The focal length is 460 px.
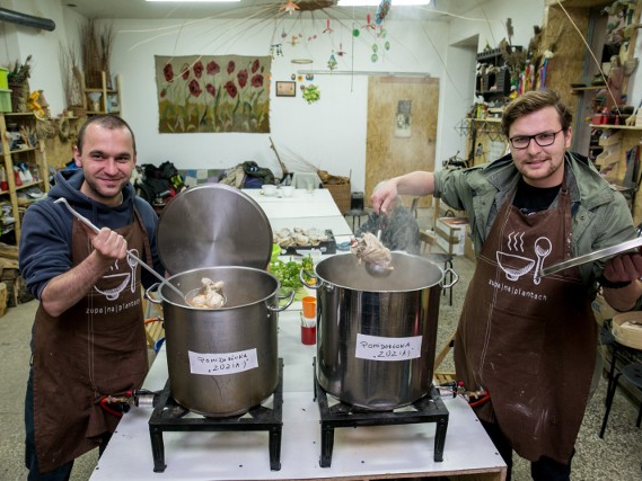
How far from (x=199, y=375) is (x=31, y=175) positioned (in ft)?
17.3

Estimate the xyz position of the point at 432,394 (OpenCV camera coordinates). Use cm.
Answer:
(31, 43, 130)

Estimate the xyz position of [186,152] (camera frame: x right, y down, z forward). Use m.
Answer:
(-2.34, -1.53, 8.08)

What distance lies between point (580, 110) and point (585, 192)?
385 centimetres

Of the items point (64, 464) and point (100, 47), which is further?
point (100, 47)

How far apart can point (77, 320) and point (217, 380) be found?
70cm

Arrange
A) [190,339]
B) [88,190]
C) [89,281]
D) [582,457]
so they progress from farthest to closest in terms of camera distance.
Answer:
[582,457] > [88,190] > [89,281] > [190,339]

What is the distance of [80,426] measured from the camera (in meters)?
1.62

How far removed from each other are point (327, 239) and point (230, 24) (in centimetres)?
577

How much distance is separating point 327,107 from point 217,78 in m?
1.92

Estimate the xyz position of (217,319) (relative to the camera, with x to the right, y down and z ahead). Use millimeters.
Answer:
(-244, 186, 1093)

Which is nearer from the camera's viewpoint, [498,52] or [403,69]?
[498,52]

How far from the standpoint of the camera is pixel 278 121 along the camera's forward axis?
8085 mm

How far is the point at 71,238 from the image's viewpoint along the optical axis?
1.53 metres

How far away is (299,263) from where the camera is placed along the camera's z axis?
2.81 meters

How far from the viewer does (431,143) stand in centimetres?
837

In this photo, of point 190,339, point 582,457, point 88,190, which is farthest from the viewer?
point 582,457

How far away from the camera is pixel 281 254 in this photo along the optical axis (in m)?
3.21

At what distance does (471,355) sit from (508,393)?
19cm

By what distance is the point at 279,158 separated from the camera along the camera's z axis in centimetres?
812

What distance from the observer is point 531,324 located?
158 centimetres

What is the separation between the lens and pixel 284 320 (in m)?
2.18

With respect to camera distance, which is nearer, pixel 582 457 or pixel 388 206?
pixel 388 206
